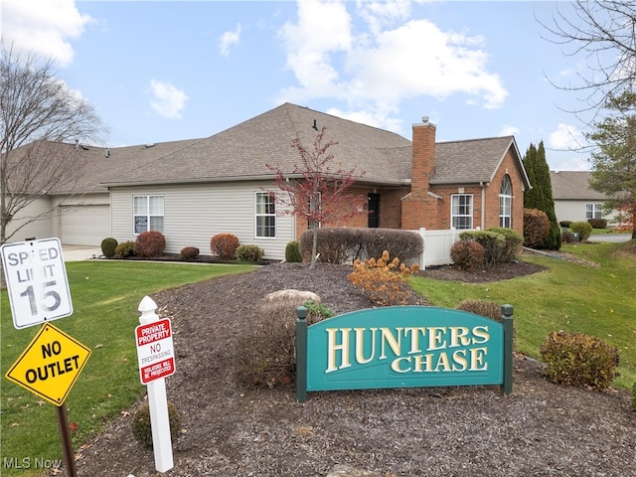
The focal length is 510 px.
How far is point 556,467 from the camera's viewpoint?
389cm

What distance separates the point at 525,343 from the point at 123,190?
18498 millimetres

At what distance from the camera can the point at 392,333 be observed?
516cm

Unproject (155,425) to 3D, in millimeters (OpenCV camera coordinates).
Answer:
(-1303, 1502, 4125)

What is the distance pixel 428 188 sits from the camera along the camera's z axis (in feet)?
66.5

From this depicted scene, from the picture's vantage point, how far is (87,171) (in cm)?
2952

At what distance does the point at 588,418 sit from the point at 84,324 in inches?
335

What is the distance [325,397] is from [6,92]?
42.0 feet

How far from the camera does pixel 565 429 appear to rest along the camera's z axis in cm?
454

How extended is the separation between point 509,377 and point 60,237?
28.8 metres

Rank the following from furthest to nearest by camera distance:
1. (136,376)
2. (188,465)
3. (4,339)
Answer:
(4,339)
(136,376)
(188,465)

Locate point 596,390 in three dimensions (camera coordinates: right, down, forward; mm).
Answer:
(3158, 1717, 5828)

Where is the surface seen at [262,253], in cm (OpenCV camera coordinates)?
(-193, 54, 1805)

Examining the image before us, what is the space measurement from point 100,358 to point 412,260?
8104 millimetres

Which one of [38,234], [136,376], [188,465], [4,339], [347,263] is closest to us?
[188,465]

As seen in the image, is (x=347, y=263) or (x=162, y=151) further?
(x=162, y=151)

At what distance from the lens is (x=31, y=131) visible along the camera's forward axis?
13.9m

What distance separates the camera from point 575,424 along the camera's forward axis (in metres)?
4.66

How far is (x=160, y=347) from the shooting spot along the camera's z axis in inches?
166

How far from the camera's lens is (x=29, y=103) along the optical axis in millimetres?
13578

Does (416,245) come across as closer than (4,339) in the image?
No

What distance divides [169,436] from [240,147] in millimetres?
17546

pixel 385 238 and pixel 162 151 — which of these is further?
pixel 162 151
